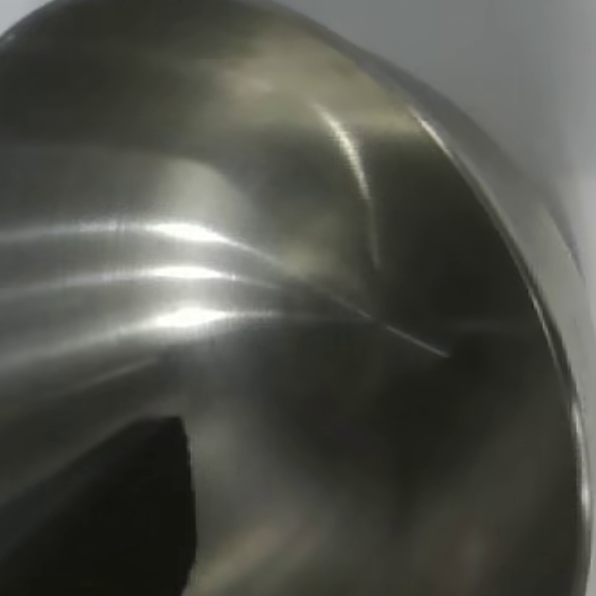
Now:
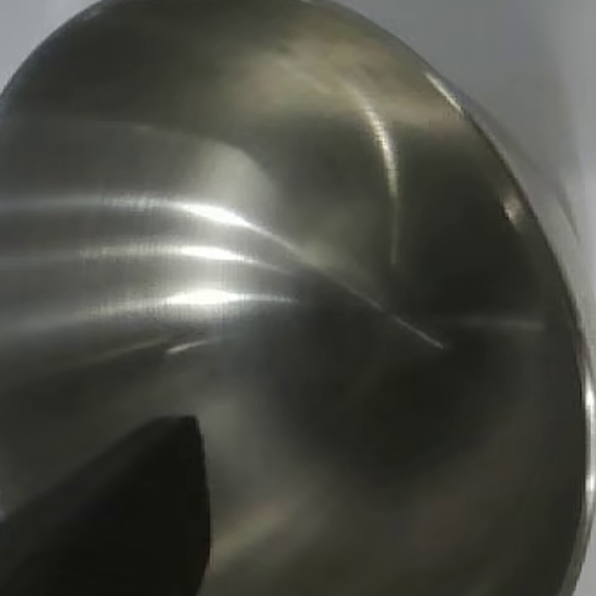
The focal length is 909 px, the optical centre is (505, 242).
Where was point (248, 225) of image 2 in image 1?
[225, 240]
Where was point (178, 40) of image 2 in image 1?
[129, 55]
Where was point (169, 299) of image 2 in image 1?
[152, 322]
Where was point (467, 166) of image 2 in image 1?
[446, 167]
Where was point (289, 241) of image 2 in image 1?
[269, 254]
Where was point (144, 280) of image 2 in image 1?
[123, 303]
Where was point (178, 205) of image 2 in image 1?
[150, 225]
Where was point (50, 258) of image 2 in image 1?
[20, 288]
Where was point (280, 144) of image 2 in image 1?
[252, 155]
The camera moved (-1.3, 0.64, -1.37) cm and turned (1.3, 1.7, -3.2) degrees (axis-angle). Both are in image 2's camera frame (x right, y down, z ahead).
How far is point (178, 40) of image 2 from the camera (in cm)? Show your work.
Same point in image 1: (129, 55)
Lens distortion: small
With the camera's turn undone = (129, 55) rotated by (-1.3, -1.7, 3.2) degrees = (109, 53)
Disparity in x = 109 - 178 = -69 px
Pixels from centre = 109 - 505 = -396 px
Depth = (focal length * move right - pixels from centre * move ahead) / disparity = (909 * (-1.3) - (-396) * (-1.37)) / (-69) = (-1181.7 - 542.52) / (-69) = -1724.22 / (-69) = 25.0 cm
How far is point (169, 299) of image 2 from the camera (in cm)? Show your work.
Same point in image 1: (152, 322)
Lens distortion: small
With the camera's turn undone = (152, 322) rotated by (-1.3, -1.7, 3.2) degrees = (115, 323)
Disparity in x = 115 - 169 = -54 px
Pixels from centre = 115 - 505 = -390 px
Depth = (focal length * move right - pixels from centre * move ahead) / disparity = (909 * (-1.3) - (-390) * (-1.37)) / (-54) = (-1181.7 - 534.3) / (-54) = -1716 / (-54) = 31.8 cm
